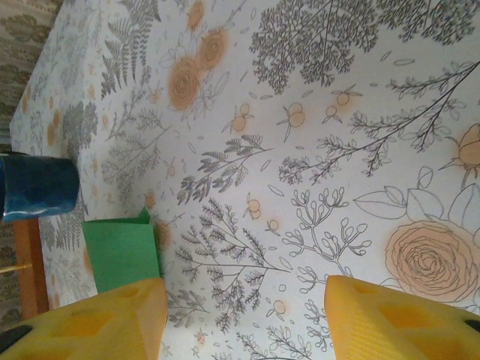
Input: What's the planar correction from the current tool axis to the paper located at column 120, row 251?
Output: The gripper should go 4.9 inches left and 4.8 inches down.
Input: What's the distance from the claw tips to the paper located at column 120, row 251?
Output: I'd put it at 9.7 inches.
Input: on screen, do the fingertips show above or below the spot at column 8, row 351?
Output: The fingertips appear above the spot at column 8, row 351 in the camera image.
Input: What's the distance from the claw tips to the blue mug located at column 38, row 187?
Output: I'd put it at 15.3 inches.
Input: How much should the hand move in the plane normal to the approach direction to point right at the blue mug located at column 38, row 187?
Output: You'd move 10.3 inches left and 3.8 inches down.
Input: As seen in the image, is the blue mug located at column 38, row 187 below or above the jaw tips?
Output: The blue mug located at column 38, row 187 appears above the jaw tips in the image.
